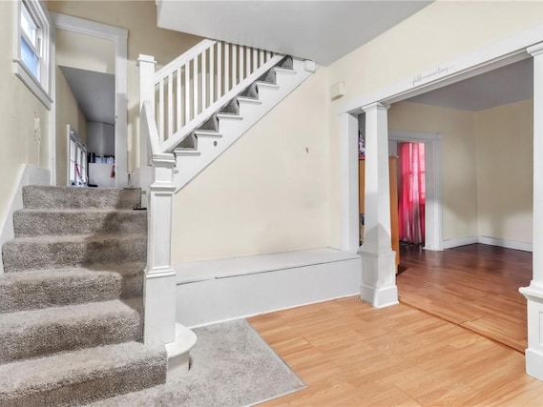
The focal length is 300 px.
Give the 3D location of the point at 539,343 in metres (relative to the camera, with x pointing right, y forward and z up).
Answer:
(1.54, 1.74, -0.80)

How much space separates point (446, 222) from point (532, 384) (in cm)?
403

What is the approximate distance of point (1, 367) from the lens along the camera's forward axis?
1523 millimetres

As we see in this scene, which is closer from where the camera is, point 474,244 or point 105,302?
point 105,302

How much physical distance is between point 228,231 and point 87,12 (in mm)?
2941

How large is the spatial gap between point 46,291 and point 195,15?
7.92 ft

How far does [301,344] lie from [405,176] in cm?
493

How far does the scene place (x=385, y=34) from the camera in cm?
277

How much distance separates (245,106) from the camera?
320cm

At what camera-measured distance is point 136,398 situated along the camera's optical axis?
61.5 inches

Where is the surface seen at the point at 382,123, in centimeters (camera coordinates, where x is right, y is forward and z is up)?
(108, 295, 78)

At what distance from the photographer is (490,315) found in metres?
2.58

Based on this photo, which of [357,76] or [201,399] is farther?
[357,76]

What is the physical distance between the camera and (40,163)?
9.36 ft

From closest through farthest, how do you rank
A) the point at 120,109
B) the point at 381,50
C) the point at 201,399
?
1. the point at 201,399
2. the point at 381,50
3. the point at 120,109

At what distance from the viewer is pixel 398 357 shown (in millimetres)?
1973

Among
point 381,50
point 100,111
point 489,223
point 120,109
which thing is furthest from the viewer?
point 100,111

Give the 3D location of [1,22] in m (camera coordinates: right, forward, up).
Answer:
(-1.80, 2.00, 1.21)

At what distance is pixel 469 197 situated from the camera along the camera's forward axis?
18.2ft

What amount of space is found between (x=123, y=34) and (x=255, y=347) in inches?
144

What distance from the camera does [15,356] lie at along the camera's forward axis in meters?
1.56

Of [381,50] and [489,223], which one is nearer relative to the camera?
[381,50]

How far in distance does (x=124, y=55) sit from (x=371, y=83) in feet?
9.20
